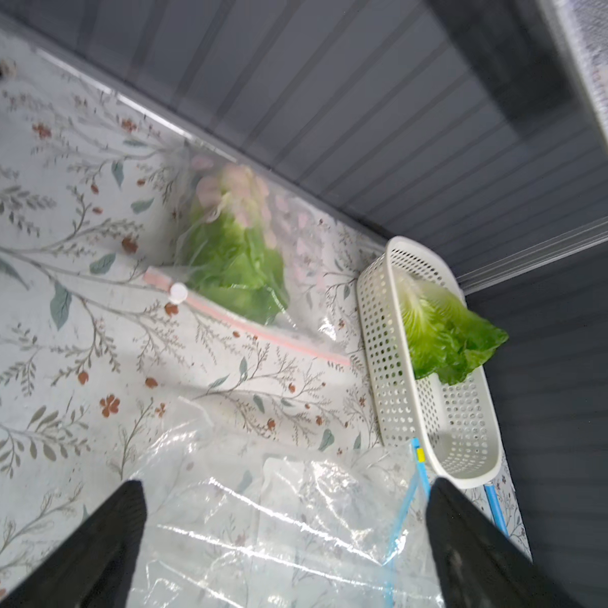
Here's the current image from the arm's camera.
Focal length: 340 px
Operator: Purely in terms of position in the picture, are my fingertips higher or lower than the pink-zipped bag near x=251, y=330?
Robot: lower
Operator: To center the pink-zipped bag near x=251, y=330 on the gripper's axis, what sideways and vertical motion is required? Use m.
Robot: 0.033 meters to the left, 0.091 meters down
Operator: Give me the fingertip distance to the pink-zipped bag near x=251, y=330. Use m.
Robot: approximately 0.256 meters
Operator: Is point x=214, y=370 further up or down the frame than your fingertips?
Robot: up
